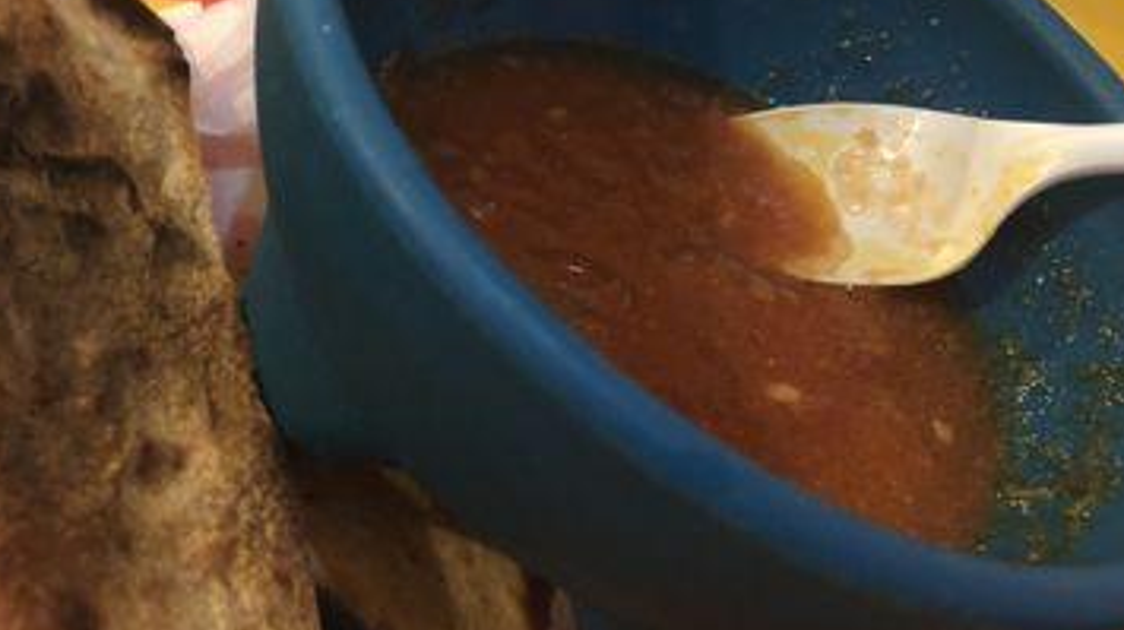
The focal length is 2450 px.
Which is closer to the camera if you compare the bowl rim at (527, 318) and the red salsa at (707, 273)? bowl rim
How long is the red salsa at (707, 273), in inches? 3.7
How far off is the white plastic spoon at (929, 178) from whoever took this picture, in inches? 13.5
